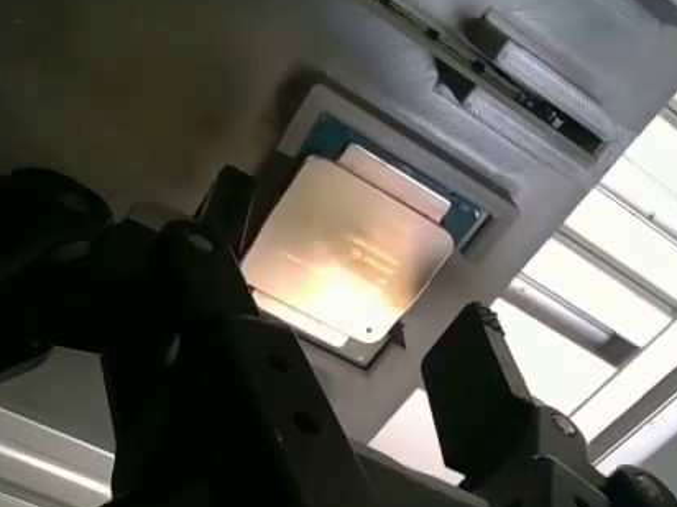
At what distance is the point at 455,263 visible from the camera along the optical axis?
173 millimetres

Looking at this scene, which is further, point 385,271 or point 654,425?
point 654,425

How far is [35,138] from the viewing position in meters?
0.15

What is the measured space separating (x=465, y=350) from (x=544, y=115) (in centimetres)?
5.3

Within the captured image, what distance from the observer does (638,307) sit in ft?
0.63

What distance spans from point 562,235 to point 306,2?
9.2 centimetres

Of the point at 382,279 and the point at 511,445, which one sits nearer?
the point at 511,445

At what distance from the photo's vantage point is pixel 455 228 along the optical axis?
15.7 cm

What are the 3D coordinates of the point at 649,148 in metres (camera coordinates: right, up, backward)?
(0.080, 0.027, -0.169)

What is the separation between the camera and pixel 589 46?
149 mm

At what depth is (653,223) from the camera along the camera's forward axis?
17.9 centimetres

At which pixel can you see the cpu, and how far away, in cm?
(344, 251), 15.5 cm

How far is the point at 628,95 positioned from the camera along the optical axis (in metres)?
0.15

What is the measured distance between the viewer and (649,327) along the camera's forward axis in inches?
7.72

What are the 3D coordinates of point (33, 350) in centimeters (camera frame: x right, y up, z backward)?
(-4.4, -1.4, -9.2)

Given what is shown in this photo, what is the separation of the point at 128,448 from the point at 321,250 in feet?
0.24

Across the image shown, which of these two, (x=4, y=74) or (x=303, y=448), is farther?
(x=4, y=74)

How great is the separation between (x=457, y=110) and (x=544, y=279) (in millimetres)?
60
